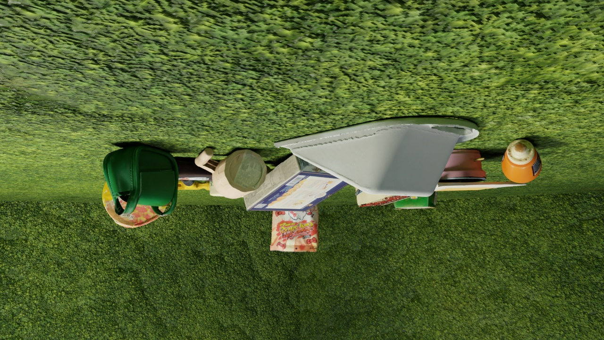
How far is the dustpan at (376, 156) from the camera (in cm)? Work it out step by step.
Opposite edges: (280, 141), (464, 141)
True size ≈ 29.0 cm
Size in pixels = 464 − 280 = 184 px
Focal length ≈ 430 px
Distance = focal length × true size / size in pixels = 430 × 29.0 / 184 = 67.8 cm
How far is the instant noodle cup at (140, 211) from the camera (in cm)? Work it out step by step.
Opposite edges: (104, 185), (168, 206)
True size ≈ 15.8 cm
Size in pixels = √((168 − 104)² + (206 − 185)²) = 67 px
Distance = focal length × true size / size in pixels = 430 × 15.8 / 67 = 101.4 cm
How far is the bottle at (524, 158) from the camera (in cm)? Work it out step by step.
Opposite edges: (521, 139), (521, 183)
True size ≈ 7.8 cm
Size in pixels = 183 − 139 = 44 px
Distance = focal length × true size / size in pixels = 430 × 7.8 / 44 = 76.2 cm
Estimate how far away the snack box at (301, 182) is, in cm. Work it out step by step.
Opposite edges: (243, 199), (346, 183)
True size ≈ 22.2 cm
Size in pixels = √((346 − 243)² + (199 − 183)²) = 104 px
Distance = focal length × true size / size in pixels = 430 × 22.2 / 104 = 91.8 cm
